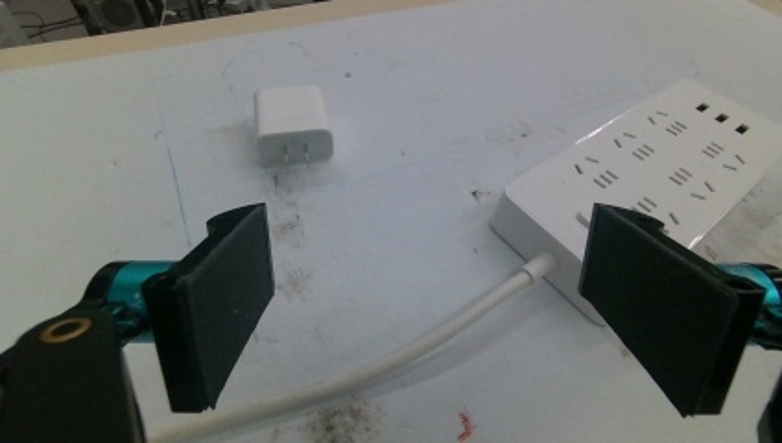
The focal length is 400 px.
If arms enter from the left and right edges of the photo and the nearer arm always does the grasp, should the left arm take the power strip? no
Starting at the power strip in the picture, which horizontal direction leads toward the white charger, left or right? left
